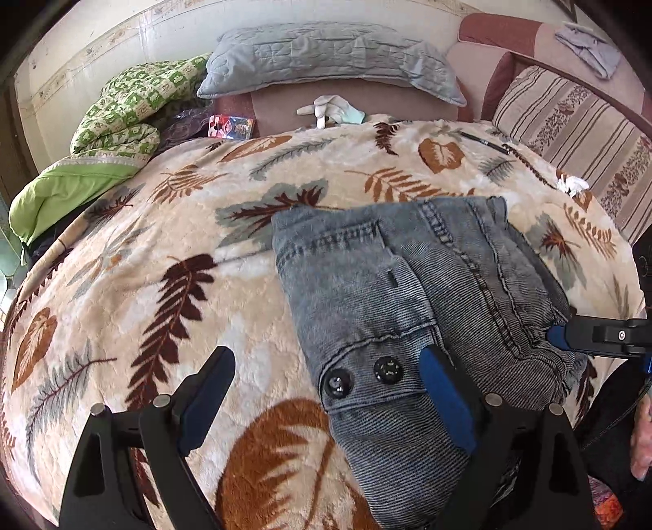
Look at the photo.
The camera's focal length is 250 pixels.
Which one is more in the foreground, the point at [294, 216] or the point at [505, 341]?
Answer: the point at [505, 341]
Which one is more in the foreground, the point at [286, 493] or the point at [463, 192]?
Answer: the point at [286, 493]
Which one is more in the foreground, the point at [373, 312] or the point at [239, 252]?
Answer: the point at [373, 312]
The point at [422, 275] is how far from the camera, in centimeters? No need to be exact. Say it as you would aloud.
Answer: fourteen centimetres
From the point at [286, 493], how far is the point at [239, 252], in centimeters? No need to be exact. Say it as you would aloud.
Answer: twenty centimetres
